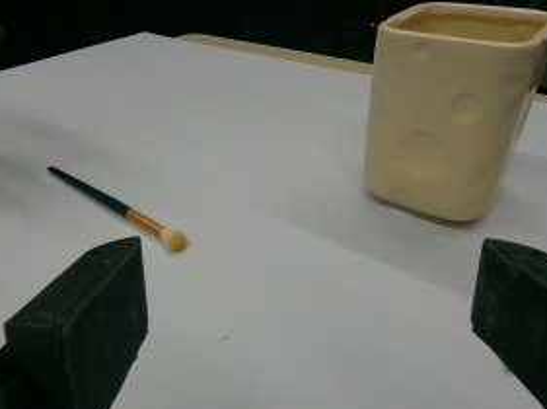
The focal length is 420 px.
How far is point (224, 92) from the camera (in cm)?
46.5
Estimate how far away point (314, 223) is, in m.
0.273
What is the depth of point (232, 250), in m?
0.255
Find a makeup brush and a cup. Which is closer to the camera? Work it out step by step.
Makeup brush: pixel (170, 236), depth ≈ 25.3 cm
Cup: pixel (460, 61), depth ≈ 20.5 cm
Compare the depths: 20.5 < 25.3
Closer: cup
